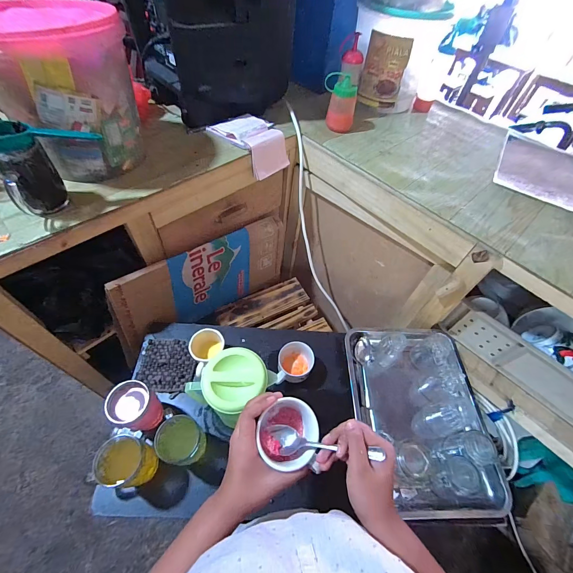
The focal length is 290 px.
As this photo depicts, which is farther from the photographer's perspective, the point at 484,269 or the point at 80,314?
the point at 80,314

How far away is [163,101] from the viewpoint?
2.728 feet

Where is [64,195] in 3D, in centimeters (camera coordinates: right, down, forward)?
(-42.4, -17.4, 55.4)

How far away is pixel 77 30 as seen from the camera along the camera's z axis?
437 millimetres

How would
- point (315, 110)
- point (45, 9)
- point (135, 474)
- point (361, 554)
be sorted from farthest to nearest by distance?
point (315, 110) → point (45, 9) → point (135, 474) → point (361, 554)

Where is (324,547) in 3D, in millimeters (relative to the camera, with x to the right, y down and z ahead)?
(36, 244, 271)

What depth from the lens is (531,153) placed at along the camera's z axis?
0.808 meters

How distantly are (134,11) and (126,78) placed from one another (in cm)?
27.1

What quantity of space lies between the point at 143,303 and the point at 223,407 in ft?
1.227

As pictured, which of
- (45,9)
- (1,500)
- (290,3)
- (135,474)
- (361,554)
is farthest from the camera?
(1,500)

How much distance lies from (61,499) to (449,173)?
5.676ft

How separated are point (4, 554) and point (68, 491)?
227 mm

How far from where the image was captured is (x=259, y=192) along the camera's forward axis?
83.4cm

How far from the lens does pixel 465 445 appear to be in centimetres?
59.7

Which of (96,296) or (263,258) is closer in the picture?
(96,296)

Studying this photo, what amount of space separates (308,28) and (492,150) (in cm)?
63.2

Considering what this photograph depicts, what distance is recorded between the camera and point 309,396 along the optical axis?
69.1 cm

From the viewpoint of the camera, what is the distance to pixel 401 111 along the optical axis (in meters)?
0.945

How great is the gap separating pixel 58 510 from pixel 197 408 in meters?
0.981

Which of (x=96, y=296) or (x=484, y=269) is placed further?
(x=96, y=296)

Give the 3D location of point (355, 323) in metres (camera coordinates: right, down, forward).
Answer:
(0.253, 0.137, 1.071)

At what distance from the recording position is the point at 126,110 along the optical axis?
0.572 meters

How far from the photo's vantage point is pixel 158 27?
2.224 feet
